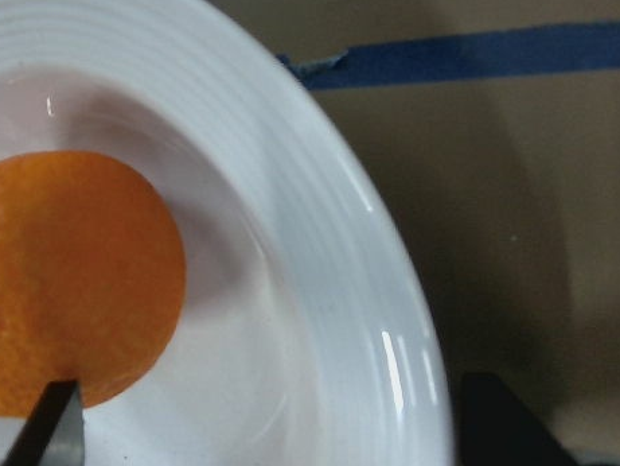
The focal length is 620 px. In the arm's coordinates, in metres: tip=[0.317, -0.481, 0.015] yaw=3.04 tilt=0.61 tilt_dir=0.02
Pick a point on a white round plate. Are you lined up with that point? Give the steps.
White round plate: pixel (297, 375)
Where the gripper would land if it went straight down: (284, 382)
Offset right in the image ~ 0.006 m
Offset up in the image ~ 0.006 m
Image right, in the arm's axes = (cos(yaw), sin(yaw)) = (cos(3.04), sin(3.04)) = (-0.995, 0.101)
Image up, in the arm's axes = (-sin(yaw), cos(yaw)) = (-0.101, -0.995)
Move = offset right * image right + offset up * image up = 0.006 * (-0.995, 0.101) + 0.006 * (-0.101, -0.995) = (-0.007, -0.005) m
New position = tip + move = (0.317, -0.481) + (-0.007, -0.005) = (0.310, -0.486) m
Distance to move = sqrt((-0.007)**2 + (-0.005)**2) = 0.009 m
Lined up (within 0.02 m)? 0.009 < 0.02, so yes
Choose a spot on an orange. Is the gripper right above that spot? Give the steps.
Orange: pixel (38, 270)
Where the gripper would land if it went straight down: (284, 382)
Offset right in the image ~ -0.034 m
Offset up in the image ~ 0.040 m
Image right, in the arm's axes = (cos(yaw), sin(yaw)) = (cos(3.04), sin(3.04)) = (-0.995, 0.101)
Image up, in the arm's axes = (-sin(yaw), cos(yaw)) = (-0.101, -0.995)
Move = offset right * image right + offset up * image up = -0.034 * (-0.995, 0.101) + 0.040 * (-0.101, -0.995) = (0.030, -0.043) m
New position = tip + move = (0.317, -0.481) + (0.030, -0.043) = (0.347, -0.524) m
Distance to move = sqrt(0.030**2 + (-0.043)**2) = 0.052 m
Lined up (within 0.02 m)? 0.052 >= 0.02, so no
